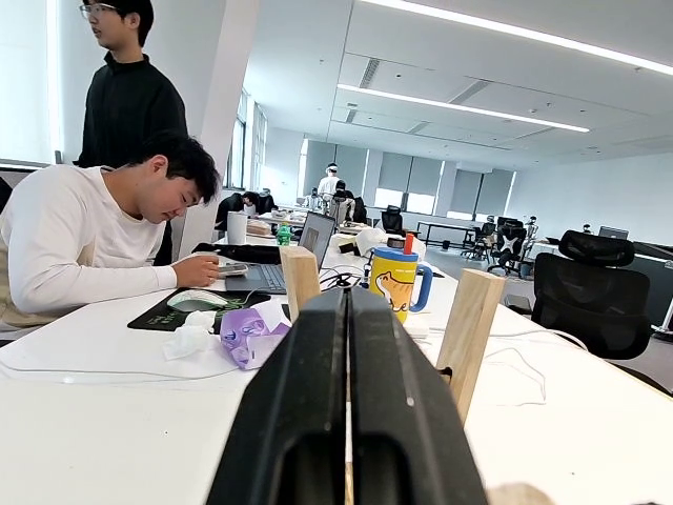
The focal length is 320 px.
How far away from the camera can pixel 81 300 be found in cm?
64.9

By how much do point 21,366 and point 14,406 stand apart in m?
0.099

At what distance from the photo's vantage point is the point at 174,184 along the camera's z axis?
33.41 inches

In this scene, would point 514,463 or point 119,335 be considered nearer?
point 514,463

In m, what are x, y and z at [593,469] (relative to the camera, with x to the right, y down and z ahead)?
(0.309, 0.240, 0.390)

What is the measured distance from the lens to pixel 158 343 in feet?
1.822

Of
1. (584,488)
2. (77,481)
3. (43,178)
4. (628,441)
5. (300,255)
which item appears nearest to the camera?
(300,255)

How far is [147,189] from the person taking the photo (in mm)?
828

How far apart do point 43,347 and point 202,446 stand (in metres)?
0.347

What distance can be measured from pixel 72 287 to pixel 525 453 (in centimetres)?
82.8

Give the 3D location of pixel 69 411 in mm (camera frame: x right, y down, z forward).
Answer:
(-319, 159, 370)

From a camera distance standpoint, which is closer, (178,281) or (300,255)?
(300,255)

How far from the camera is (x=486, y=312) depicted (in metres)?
0.277

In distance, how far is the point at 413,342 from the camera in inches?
2.73

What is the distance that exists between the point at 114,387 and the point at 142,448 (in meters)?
0.133

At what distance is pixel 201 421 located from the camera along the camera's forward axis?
38.7 centimetres

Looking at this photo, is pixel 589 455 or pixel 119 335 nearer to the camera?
pixel 589 455

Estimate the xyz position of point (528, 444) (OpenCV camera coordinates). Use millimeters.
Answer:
(245, 224, 424)

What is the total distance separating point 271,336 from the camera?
0.524m

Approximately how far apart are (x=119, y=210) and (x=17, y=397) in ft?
1.796

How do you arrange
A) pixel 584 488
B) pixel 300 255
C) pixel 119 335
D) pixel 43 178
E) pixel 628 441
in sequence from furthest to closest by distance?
pixel 43 178
pixel 119 335
pixel 628 441
pixel 584 488
pixel 300 255

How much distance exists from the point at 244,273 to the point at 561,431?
885 millimetres

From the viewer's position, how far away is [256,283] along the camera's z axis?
37.62 inches
